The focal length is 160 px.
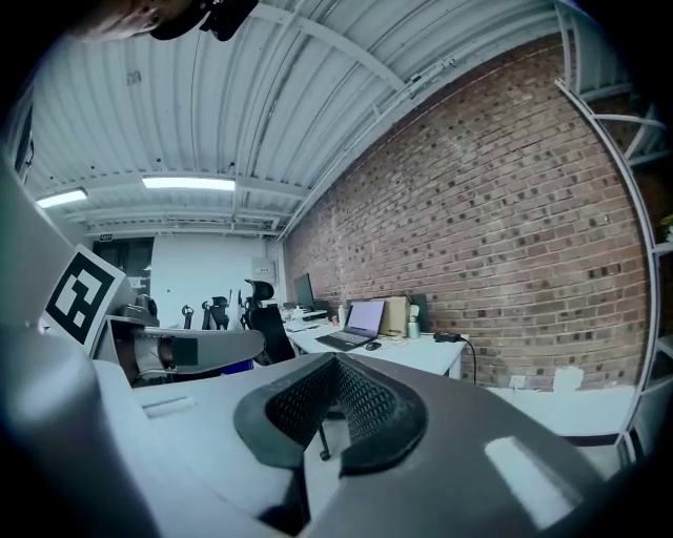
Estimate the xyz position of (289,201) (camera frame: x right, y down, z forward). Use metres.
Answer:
(-0.862, -1.232, 2.678)

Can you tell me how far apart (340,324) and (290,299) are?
7.022 feet

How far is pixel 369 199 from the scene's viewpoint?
1.411 m

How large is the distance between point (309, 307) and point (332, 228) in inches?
38.82

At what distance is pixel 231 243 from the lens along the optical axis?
10.294ft

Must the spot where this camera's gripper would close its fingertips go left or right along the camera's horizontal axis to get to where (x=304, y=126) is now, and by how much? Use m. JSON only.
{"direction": "left", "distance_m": 0.352}

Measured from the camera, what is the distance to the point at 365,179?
144.1cm

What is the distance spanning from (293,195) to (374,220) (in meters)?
1.525

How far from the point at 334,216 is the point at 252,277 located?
238.1 centimetres

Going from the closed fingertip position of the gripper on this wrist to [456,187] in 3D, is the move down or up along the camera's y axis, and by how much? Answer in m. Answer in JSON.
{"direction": "up", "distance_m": 0.565}

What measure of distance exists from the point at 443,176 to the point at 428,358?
108.6 cm

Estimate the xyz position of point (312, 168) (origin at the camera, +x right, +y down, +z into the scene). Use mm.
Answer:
(-349, -1430, 2023)

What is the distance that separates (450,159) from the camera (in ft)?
2.602

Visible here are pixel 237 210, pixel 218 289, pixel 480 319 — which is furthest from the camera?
pixel 218 289

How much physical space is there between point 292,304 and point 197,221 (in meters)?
2.595

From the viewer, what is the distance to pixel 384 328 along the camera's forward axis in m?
0.977

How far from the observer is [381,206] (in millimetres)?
1304

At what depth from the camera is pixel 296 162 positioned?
1.862m

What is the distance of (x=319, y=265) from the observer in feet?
7.262

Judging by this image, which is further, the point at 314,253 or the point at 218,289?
the point at 218,289

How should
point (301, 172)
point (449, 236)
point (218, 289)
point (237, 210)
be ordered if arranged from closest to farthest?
point (449, 236) → point (301, 172) → point (237, 210) → point (218, 289)

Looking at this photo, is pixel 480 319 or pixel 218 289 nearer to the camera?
pixel 480 319

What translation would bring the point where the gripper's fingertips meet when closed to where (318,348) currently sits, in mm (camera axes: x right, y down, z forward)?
(-111, 428, 799)

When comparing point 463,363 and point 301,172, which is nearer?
point 463,363

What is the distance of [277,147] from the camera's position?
1574 millimetres

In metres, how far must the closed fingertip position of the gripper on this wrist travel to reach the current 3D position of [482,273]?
1.014

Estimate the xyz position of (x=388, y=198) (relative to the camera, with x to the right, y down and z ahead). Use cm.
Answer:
(42.8, -59.9, 123.6)
